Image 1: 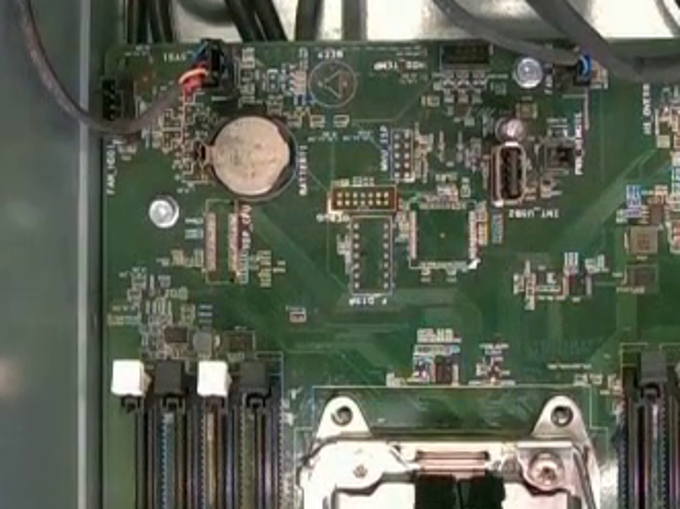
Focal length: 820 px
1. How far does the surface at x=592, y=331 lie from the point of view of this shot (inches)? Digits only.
8.1
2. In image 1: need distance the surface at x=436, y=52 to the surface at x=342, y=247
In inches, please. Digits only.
2.2
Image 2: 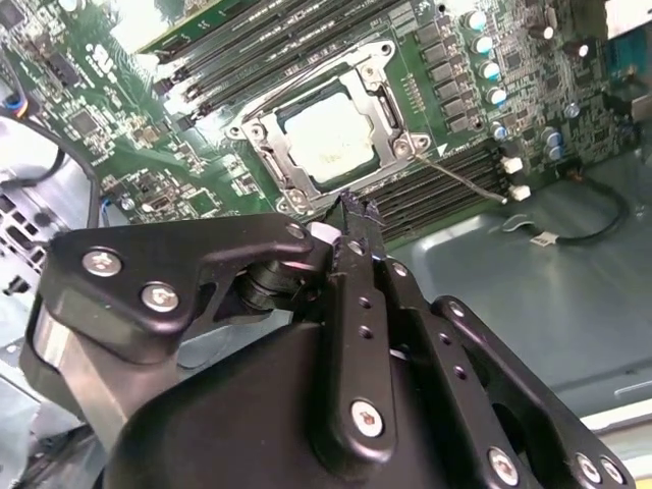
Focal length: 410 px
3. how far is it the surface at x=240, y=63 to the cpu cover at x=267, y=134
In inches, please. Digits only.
1.5
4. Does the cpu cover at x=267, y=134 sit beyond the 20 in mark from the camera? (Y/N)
N
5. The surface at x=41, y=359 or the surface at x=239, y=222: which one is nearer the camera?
surface at x=41, y=359
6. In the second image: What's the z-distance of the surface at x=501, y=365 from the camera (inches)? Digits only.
3.9
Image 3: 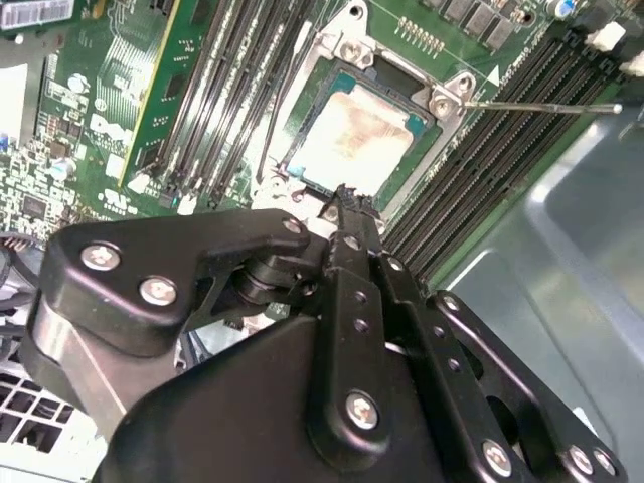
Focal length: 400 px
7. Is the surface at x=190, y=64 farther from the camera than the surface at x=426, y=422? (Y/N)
Y
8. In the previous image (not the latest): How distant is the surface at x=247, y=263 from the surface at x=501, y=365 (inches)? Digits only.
2.7
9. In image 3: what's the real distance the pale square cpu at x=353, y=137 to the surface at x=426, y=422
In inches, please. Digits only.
5.2
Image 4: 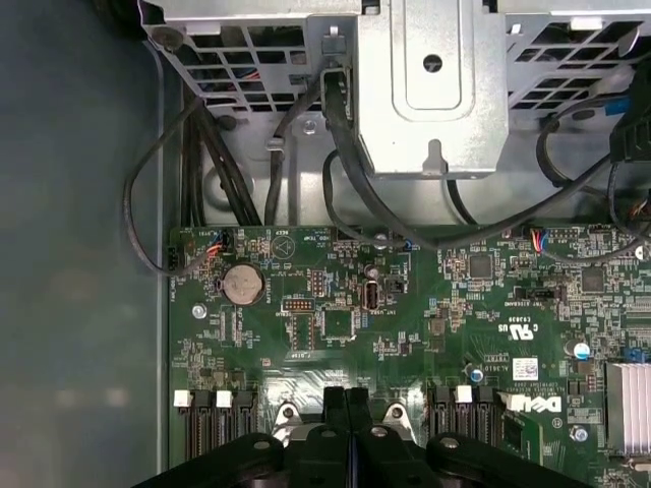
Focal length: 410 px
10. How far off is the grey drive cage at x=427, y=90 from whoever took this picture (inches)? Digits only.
5.1
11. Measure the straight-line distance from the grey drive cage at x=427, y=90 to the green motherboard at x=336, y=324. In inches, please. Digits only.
4.9
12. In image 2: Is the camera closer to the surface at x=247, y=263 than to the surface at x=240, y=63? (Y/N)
Y
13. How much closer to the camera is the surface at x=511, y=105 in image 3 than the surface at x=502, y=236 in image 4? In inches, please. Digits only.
1.3
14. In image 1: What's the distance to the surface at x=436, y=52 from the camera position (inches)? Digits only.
8.2
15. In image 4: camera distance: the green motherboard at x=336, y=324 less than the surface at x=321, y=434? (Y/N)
N
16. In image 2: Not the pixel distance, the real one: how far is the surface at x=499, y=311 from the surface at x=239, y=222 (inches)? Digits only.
6.1
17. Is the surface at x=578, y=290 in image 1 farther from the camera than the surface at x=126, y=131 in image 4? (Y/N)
Y
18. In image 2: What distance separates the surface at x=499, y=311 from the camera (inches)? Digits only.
8.1
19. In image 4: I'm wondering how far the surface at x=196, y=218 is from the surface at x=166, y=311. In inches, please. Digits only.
2.1
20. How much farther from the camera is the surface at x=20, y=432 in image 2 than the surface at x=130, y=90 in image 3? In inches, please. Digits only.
2.8
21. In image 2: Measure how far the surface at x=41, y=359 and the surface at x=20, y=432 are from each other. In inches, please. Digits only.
9.4
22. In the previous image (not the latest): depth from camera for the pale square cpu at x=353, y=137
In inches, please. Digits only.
7.1
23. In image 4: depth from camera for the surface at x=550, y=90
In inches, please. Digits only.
7.6
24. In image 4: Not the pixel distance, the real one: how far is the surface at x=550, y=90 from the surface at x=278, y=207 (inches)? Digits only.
5.9
